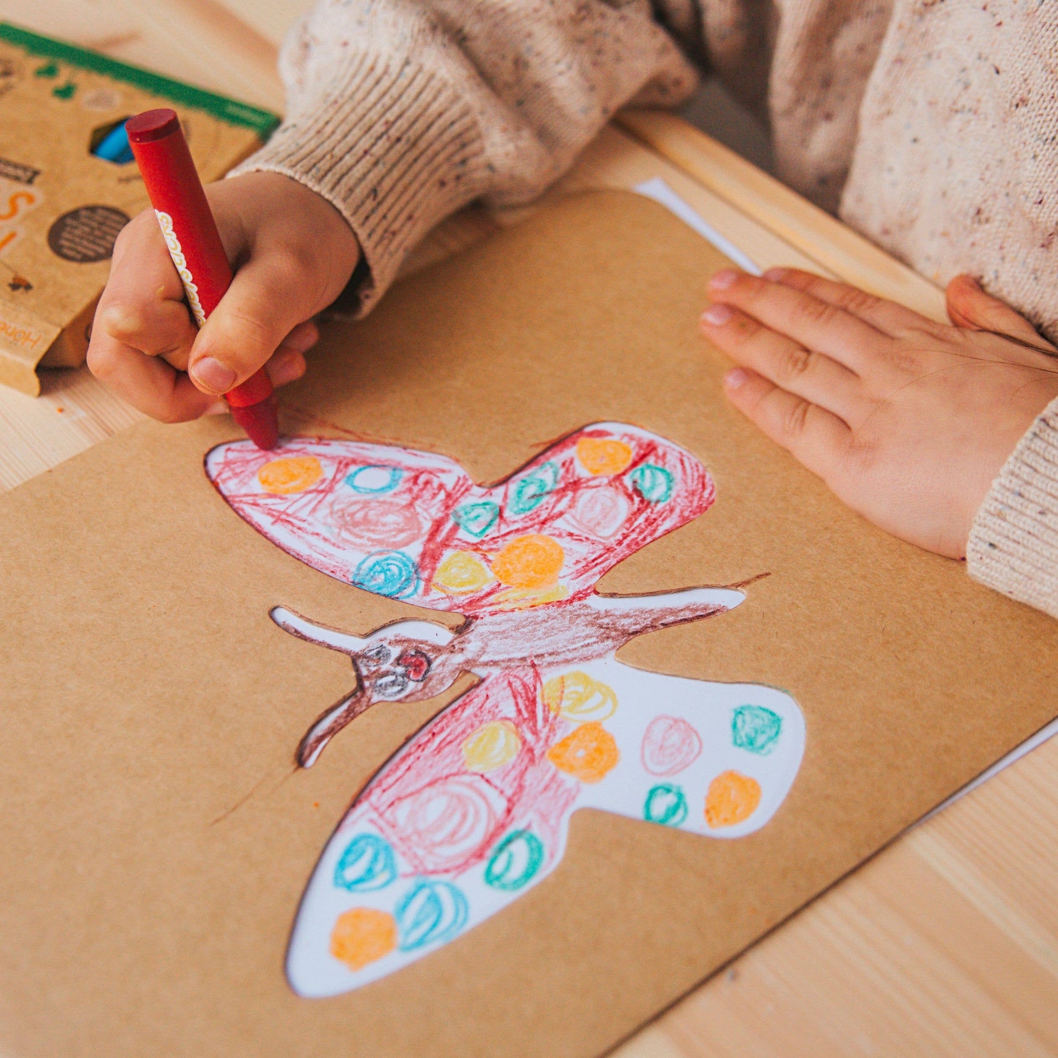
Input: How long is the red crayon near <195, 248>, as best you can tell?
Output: 9.3 cm
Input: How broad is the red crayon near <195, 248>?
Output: 1.3 cm
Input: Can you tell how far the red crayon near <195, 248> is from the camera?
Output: 34.3 cm
